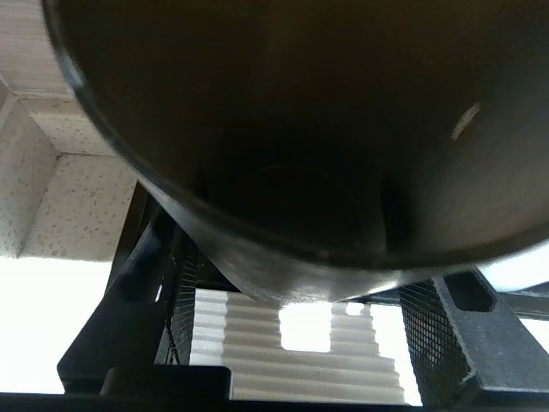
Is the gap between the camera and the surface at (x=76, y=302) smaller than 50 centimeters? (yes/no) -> yes
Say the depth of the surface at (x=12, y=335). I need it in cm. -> Roughly 20.1 centimeters from the viewpoint.
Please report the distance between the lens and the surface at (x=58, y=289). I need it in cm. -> Close to 21.4 centimeters.
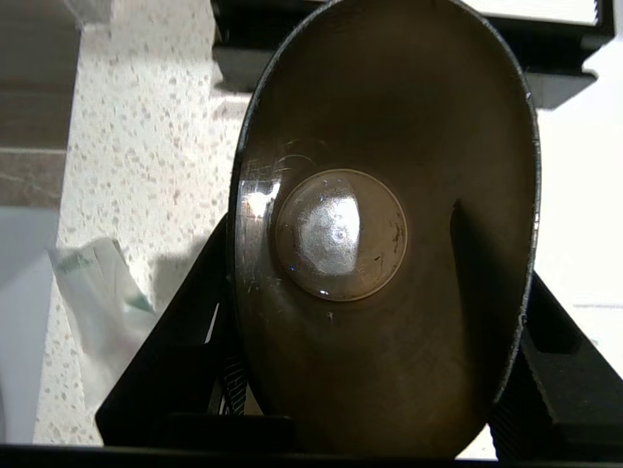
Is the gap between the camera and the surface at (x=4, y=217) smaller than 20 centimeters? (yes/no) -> no
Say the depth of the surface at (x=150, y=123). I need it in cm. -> Roughly 27.4 centimeters from the viewpoint.
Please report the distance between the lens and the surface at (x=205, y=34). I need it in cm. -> Close to 28.5 centimeters.
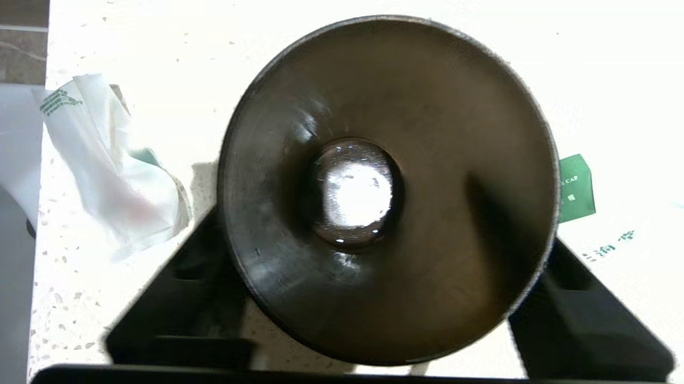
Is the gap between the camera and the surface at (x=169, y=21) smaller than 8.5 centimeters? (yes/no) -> no
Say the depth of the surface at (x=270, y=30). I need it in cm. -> Roughly 18.6 centimeters from the viewpoint.
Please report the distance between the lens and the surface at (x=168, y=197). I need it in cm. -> Close to 16.8 centimeters.
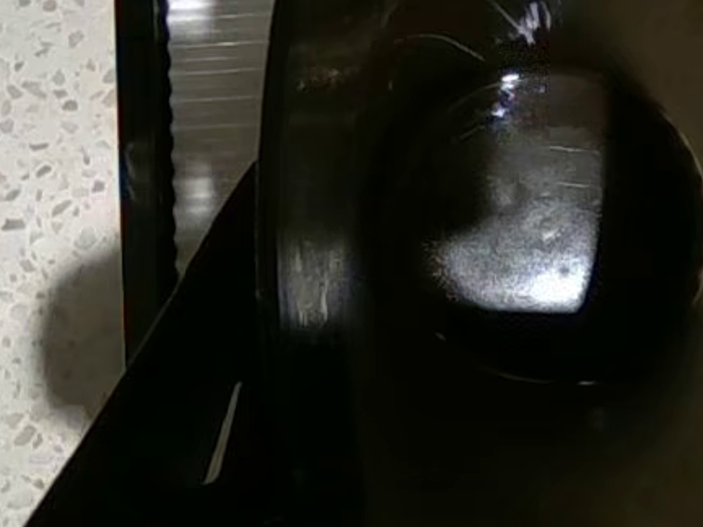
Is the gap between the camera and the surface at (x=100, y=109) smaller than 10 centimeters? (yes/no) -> no
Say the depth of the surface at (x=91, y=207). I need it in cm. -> Roughly 26.8 centimeters from the viewpoint.
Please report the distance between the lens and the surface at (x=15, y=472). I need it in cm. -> Close to 26.8 centimeters.
